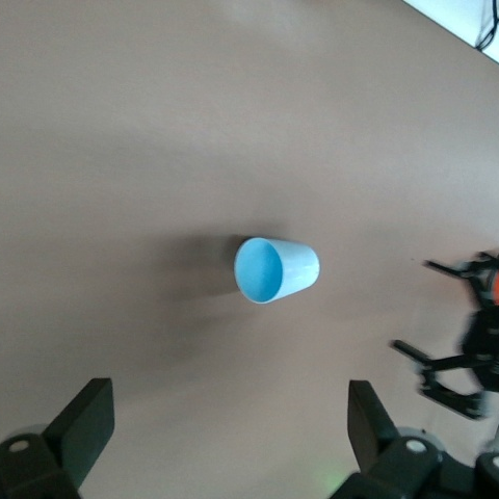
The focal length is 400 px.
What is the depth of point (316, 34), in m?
0.469
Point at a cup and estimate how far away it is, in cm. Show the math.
Pixel: (274, 269)
Edge pixels: (277, 239), (277, 298)
Span in the image = 298 - 239 = 59 px
Real span ≈ 6.4 cm
Depth = focal length × real span / span in the image = 400 × 6.4 / 59 = 43.4 cm
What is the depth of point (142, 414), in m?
0.462
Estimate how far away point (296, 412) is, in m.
0.643
